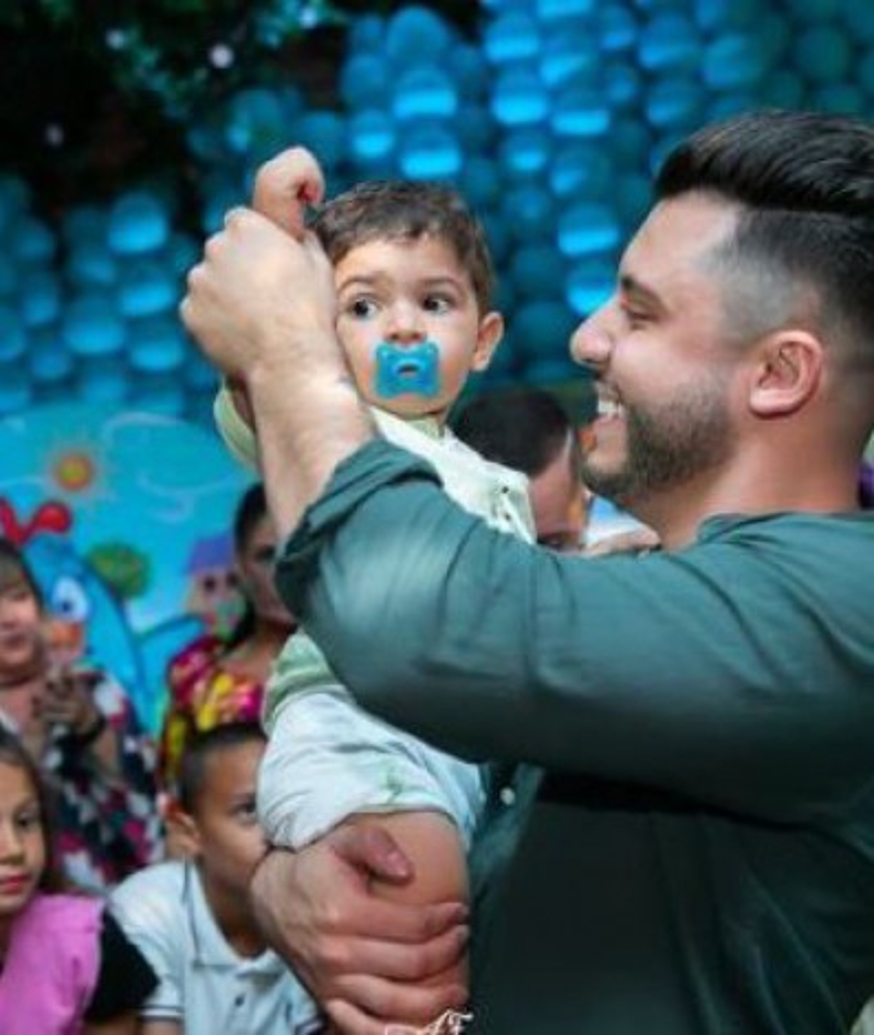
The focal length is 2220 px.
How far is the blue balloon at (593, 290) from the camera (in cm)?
474.6
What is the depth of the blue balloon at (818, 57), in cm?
466.0
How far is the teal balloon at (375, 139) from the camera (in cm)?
480.5
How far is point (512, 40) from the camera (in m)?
4.754
